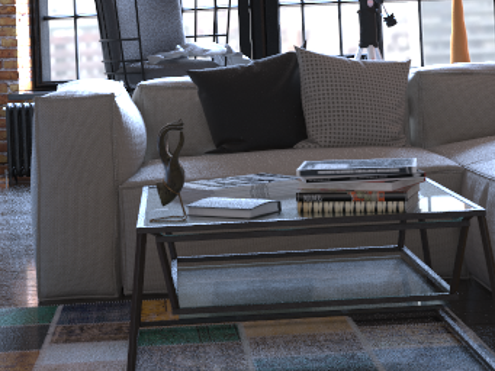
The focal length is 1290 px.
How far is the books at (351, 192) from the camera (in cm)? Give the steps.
Opposite edges: (297, 192), (419, 190)
Actual span ≈ 28.0 cm
Span in the image = √((419 − 297)² + (192 − 190)²) = 122 px
Distance = focal length × actual span / span in the image = 1290 × 28.0 / 122 = 296.1 cm
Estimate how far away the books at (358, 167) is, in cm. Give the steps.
Opposite edges: (297, 171), (417, 167)
Actual span ≈ 27.6 cm
Span in the image = √((417 − 297)² + (171 − 167)²) = 120 px
Distance = focal length × actual span / span in the image = 1290 × 27.6 / 120 = 296.7 cm
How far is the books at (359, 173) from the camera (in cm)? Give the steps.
Opposite edges: (297, 172), (418, 169)
Actual span ≈ 27.8 cm
Span in the image = √((418 − 297)² + (172 − 169)²) = 121 px
Distance = focal length × actual span / span in the image = 1290 × 27.8 / 121 = 296.4 cm
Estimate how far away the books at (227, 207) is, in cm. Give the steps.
Opposite edges: (186, 207), (280, 207)
Actual span ≈ 21.4 cm
Span in the image = 280 − 186 = 94 px
Distance = focal length × actual span / span in the image = 1290 × 21.4 / 94 = 293.7 cm
